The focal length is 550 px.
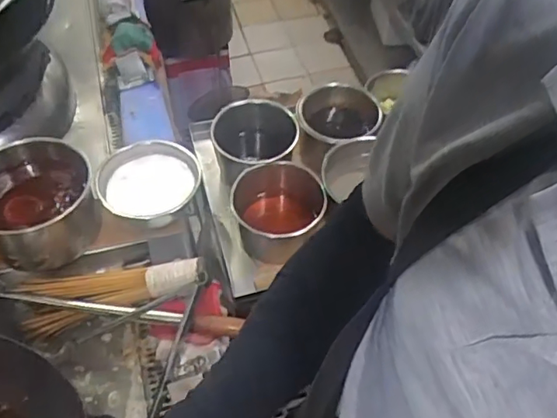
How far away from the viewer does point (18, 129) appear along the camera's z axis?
3.466 ft

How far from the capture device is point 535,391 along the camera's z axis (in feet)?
0.837

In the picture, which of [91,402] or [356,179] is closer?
[91,402]

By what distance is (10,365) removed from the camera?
70.3 cm

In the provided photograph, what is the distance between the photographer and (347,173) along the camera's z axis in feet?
3.295

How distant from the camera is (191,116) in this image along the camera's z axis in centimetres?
191.9

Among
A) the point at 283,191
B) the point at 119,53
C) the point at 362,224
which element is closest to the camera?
the point at 362,224

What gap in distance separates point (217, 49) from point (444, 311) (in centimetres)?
171.2

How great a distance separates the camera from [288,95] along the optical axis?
7.149ft

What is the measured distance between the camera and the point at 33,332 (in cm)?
84.1

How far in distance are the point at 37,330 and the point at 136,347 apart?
0.489 ft

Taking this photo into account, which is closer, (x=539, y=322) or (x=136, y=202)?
(x=539, y=322)

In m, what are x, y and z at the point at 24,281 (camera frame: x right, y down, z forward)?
(-0.402, 0.115, 0.877)

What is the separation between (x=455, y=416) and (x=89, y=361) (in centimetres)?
73.3

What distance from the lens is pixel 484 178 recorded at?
0.287 m

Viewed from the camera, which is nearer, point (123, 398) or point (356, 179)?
point (123, 398)

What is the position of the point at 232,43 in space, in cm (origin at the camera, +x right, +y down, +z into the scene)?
(-17.0, -61.4, 206.1)

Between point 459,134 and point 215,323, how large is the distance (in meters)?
0.586

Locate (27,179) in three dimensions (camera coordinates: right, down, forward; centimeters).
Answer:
(-42.0, -5.0, 92.6)

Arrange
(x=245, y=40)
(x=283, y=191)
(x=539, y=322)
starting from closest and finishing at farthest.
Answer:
(x=539, y=322) < (x=283, y=191) < (x=245, y=40)

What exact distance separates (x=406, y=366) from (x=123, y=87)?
0.965 m

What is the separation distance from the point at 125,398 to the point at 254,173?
407 millimetres

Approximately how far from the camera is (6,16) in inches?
42.15
